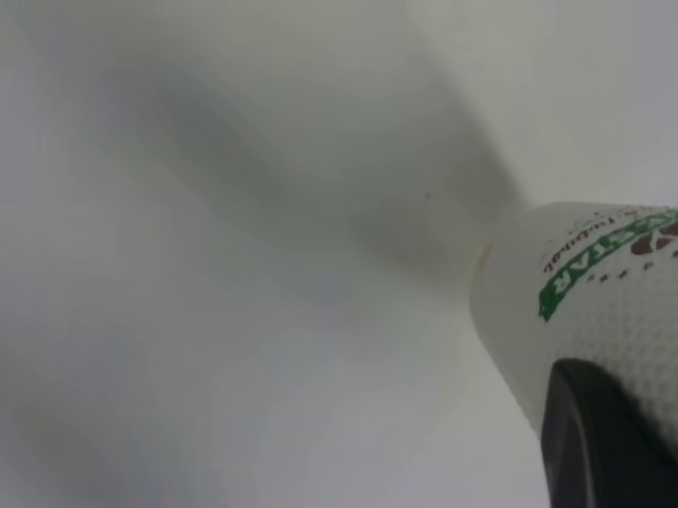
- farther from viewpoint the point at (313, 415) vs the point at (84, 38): point at (313, 415)
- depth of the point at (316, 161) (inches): 10.2
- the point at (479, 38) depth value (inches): 10.1
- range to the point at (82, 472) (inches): 10.7
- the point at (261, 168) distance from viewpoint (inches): 10.1
